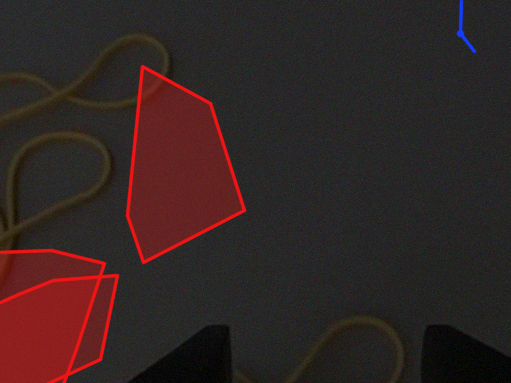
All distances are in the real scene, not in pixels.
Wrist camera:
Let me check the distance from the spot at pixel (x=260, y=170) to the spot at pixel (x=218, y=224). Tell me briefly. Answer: Just about 25 mm.
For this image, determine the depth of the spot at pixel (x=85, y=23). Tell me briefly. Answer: Somewhere near 249 mm.
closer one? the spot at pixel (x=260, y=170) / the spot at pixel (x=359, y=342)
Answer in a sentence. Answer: It looks like the spot at pixel (x=359, y=342) is nearer.
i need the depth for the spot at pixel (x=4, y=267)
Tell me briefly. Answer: Approximately 204 mm.
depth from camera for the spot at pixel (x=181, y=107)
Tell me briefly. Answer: Around 228 mm.
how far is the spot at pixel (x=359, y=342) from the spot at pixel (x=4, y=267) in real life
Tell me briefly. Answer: Roughly 120 mm in a straight line.
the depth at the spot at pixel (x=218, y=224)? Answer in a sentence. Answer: That's 207 mm.
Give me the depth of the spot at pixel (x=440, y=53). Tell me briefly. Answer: Around 230 mm.
